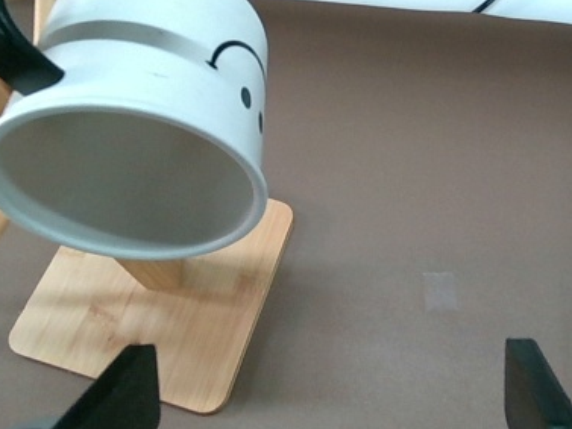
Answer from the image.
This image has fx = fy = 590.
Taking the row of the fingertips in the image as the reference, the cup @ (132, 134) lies above it.
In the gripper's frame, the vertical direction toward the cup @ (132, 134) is up.
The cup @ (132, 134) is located 5in from the end effector's fingertips.
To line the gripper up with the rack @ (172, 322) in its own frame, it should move 5in to the left and 4in down.
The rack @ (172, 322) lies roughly 12in from the fingertips.
